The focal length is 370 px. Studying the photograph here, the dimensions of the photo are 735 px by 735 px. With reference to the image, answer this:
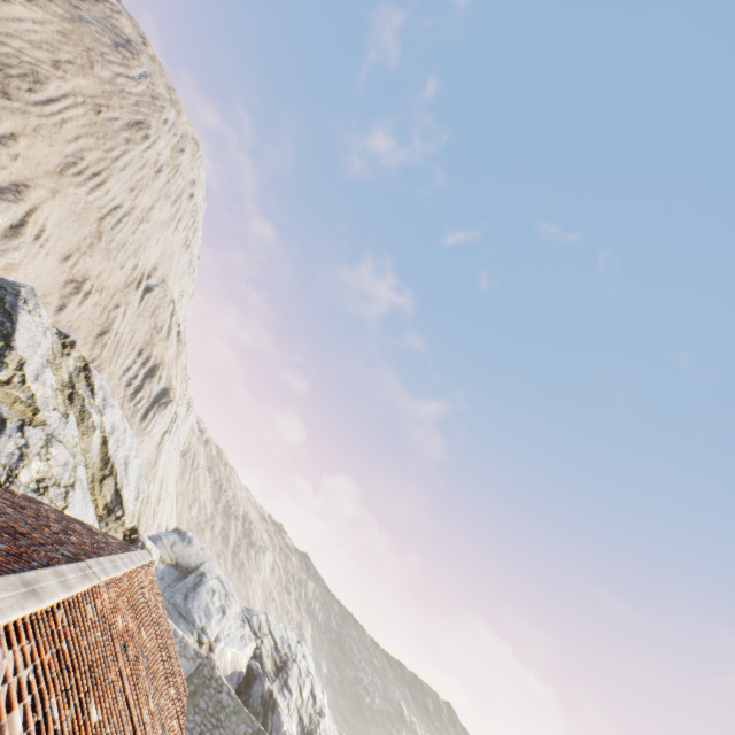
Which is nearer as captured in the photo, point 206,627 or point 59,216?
point 206,627

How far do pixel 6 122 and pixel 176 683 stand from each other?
41.6 meters

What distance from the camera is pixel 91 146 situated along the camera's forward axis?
131ft

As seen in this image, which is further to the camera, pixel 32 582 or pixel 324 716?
pixel 324 716

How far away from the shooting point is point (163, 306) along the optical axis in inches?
2047

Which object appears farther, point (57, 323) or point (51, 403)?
point (57, 323)

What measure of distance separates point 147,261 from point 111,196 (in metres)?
9.42

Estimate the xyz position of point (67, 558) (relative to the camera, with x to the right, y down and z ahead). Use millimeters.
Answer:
(-4986, 3175, 6102)

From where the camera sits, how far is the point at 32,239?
1183 inches

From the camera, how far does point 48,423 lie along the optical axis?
13984 millimetres

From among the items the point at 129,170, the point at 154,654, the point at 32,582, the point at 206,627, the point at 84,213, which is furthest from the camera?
the point at 129,170

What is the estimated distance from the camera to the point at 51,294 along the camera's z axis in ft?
104

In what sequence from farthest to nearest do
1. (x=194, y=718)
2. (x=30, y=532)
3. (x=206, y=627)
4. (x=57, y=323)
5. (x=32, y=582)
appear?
(x=57, y=323) > (x=206, y=627) > (x=194, y=718) > (x=30, y=532) > (x=32, y=582)

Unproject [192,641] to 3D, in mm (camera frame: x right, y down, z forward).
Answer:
(-8876, 13881, 18625)

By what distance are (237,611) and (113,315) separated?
33.0 metres

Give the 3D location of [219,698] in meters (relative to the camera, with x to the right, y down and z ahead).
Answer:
(-7.04, 15.81, 17.53)

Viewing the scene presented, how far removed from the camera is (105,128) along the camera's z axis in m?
42.6

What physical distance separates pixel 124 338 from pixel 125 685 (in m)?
43.3

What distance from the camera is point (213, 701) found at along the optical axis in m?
17.4

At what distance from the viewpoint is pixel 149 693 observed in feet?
23.8

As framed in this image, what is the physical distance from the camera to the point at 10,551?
15.8ft

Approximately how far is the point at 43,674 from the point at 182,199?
73.6 m

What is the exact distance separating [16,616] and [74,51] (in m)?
59.5
